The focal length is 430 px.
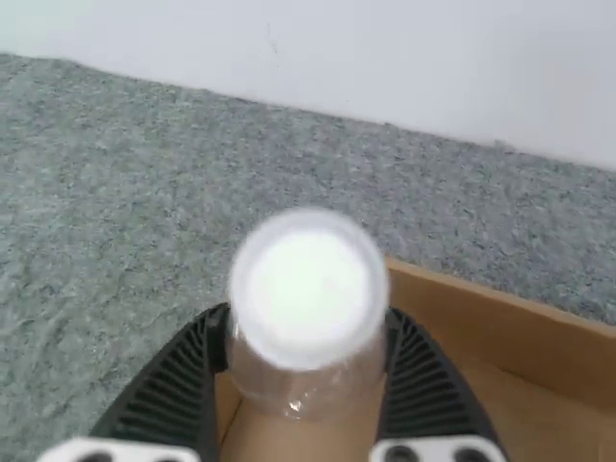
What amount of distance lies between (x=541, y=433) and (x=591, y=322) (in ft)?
0.194

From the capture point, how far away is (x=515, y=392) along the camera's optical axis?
19.0 cm

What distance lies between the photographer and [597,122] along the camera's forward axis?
25.2 centimetres

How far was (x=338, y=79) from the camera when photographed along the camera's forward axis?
10.74 inches

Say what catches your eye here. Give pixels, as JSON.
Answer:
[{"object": "clear white-capped bottle", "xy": [309, 284]}]

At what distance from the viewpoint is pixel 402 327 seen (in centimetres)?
11.4

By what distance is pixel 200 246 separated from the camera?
23.2 centimetres

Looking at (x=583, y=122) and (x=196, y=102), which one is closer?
(x=583, y=122)

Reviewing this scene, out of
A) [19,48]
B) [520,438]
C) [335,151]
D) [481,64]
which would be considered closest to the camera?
[520,438]

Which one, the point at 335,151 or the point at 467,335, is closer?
the point at 467,335

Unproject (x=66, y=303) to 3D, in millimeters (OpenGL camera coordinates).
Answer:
(-122, -35, -212)

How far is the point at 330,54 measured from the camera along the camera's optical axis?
0.261 meters

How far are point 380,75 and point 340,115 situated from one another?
4.2 centimetres

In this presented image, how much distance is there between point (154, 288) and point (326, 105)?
0.161 m

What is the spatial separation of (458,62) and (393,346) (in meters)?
0.192

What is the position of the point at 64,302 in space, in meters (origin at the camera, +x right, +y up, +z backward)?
(-0.123, -0.035, -0.212)

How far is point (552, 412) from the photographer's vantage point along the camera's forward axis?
185 mm

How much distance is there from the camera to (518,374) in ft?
0.634
